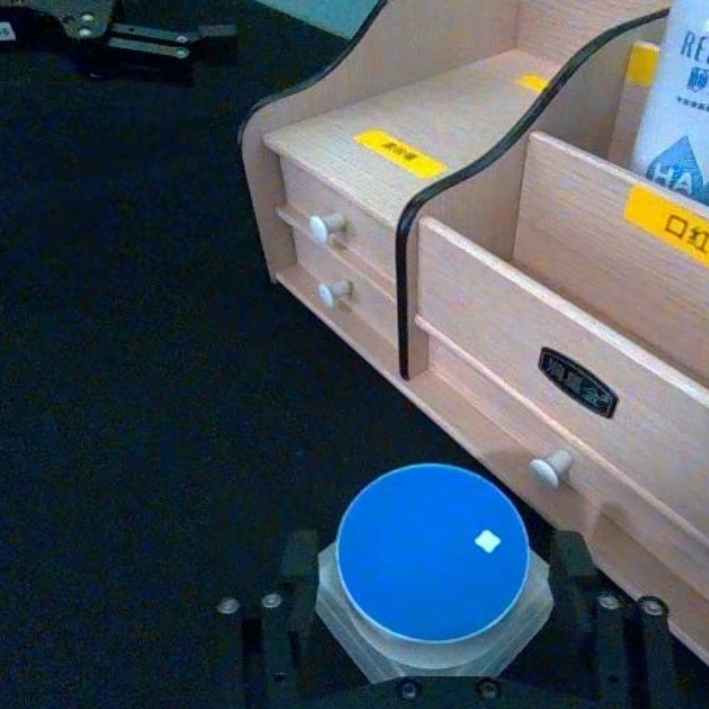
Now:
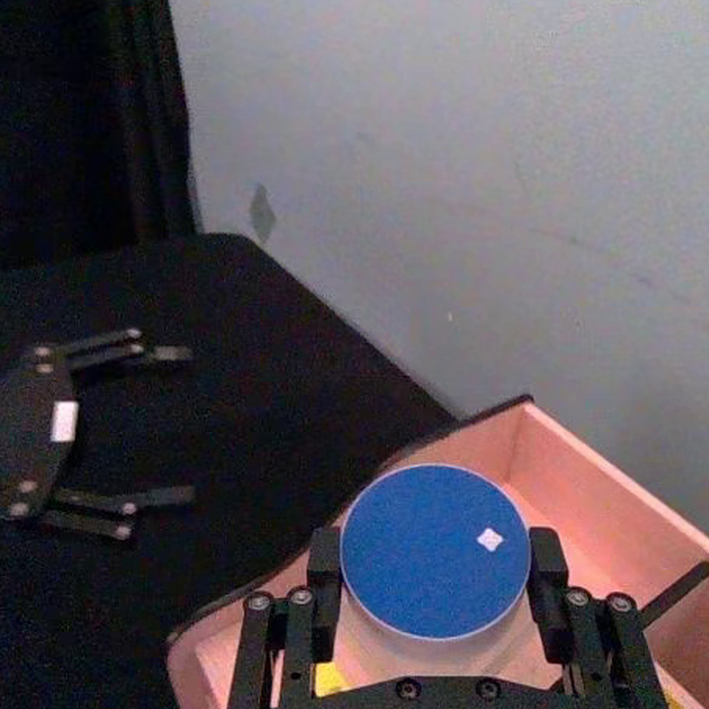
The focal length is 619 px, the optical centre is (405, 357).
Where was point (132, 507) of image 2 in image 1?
[185, 38]
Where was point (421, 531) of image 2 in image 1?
moved
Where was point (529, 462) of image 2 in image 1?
[535, 6]
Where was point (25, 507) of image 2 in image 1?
[90, 32]
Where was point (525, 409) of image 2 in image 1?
out of view
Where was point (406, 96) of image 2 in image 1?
out of view
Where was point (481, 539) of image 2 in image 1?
moved
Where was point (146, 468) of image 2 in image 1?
[174, 138]
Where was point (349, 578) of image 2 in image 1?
on the gripper
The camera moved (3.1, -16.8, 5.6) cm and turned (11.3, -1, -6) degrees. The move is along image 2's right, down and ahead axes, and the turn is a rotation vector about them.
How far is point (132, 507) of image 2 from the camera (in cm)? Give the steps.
In image 1: (185, 38)
Lens distortion: small
Corrected for the turn = (185, 38) rotated by (-11.3, 1, 6) degrees = (239, 163)
Parallax in y = 163 - 507 = -344 px
Pixels from centre = 163 - 357 = -194 px
Depth = (focal length * move down - pixels from centre * move ahead) / parallax = (619 * (-16.8) - (-194) * 5.6) / (-344) = (-10399.2 - (-1086.4)) / (-344) = -9312.8 / (-344) = 27.1 cm
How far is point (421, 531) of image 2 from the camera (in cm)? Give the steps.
In image 1: it moved, so can't triangulate
Estimated depth: about 15.5 cm
